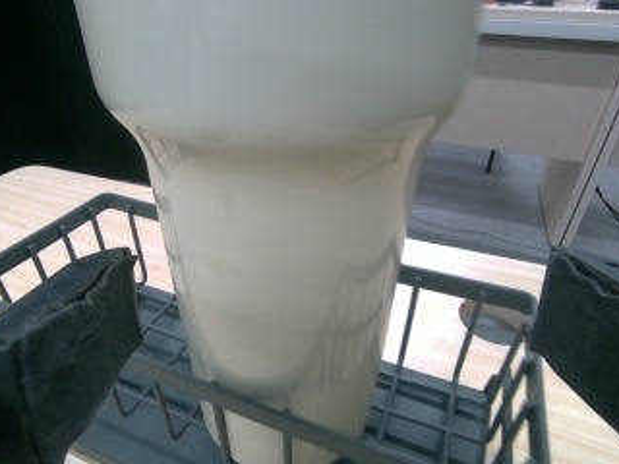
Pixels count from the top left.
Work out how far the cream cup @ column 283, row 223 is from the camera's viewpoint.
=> From the lens, the cream cup @ column 283, row 223 is about 0.095 meters away.
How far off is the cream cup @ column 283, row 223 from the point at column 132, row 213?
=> Measured in 3D, the distance from the point at column 132, row 213 to the cream cup @ column 283, row 223 is 0.175 meters.
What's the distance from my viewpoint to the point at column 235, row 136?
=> Measured from the camera, the point at column 235, row 136 is 0.080 meters away.
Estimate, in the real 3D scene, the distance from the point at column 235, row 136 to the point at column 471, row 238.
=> Taking depth into account, the point at column 235, row 136 and the point at column 471, row 238 are 1.614 meters apart.
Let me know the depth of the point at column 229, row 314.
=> The point at column 229, row 314 sits 0.115 meters from the camera.
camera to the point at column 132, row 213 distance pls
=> From where the picture was taken, the point at column 132, row 213 is about 0.241 meters away.
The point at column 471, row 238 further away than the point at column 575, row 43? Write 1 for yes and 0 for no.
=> 1
